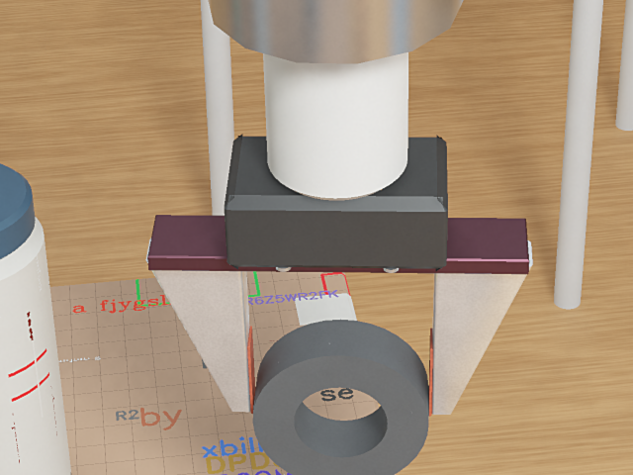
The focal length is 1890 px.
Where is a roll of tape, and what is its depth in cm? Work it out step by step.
Pixel: (341, 365)
Edge pixels: (255, 397), (428, 397)
Apparent size = 428 - 255 = 173 px
Physical size ≈ 5.9 cm
Depth = focal length · physical size / apparent size = 1890 · 5.9 / 173 = 64.5 cm
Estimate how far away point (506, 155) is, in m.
2.238
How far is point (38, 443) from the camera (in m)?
0.717
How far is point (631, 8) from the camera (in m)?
2.194
